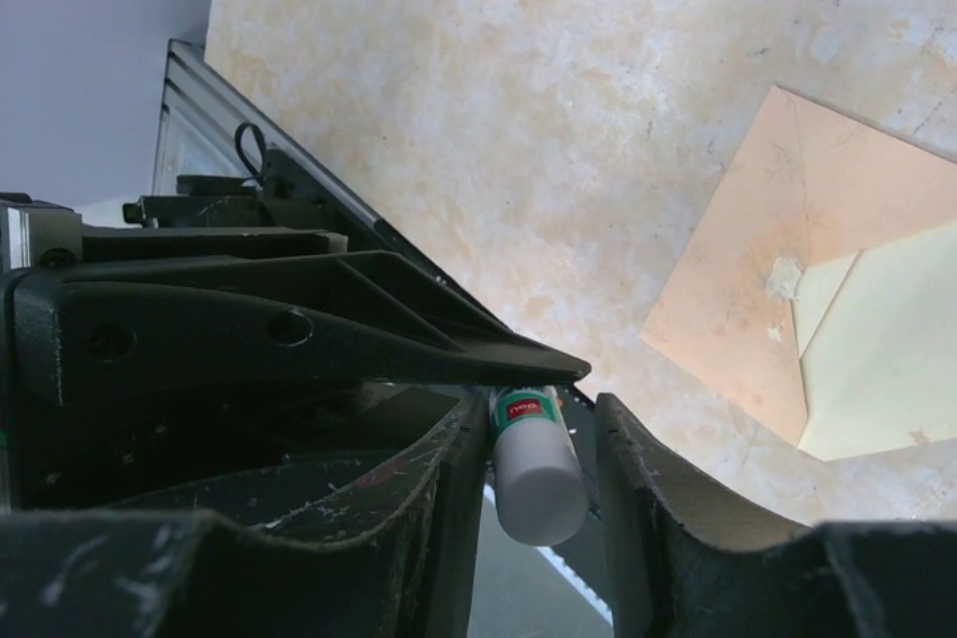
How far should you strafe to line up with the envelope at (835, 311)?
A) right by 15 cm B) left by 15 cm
A)

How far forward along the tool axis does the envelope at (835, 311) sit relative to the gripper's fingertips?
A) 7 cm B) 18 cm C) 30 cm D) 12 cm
D)

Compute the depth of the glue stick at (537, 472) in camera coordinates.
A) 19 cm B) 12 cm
B)

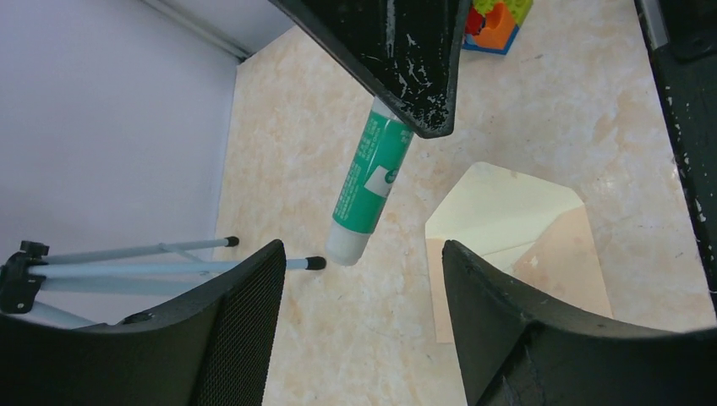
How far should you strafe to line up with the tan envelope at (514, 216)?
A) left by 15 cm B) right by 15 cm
B)

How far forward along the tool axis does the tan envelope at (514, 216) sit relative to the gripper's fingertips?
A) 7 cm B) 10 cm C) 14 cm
C)

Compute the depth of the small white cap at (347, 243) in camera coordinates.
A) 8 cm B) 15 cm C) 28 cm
B)

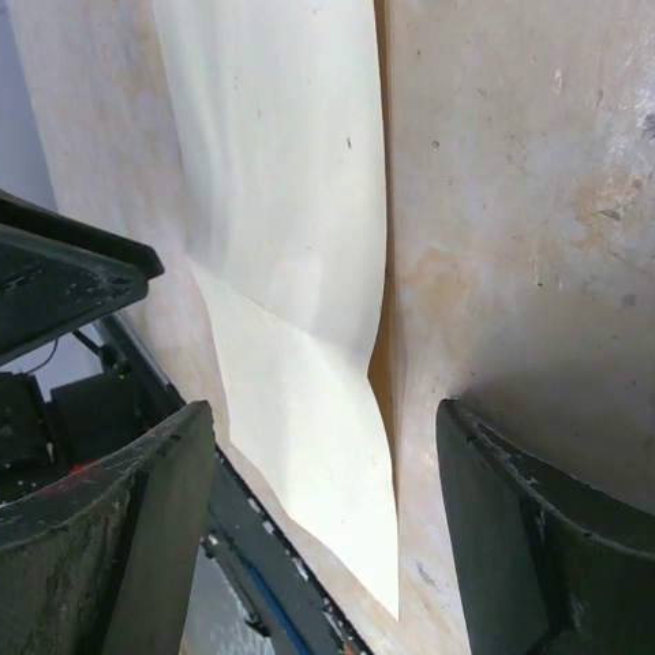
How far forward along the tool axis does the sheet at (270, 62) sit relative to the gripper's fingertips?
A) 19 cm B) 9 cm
B)

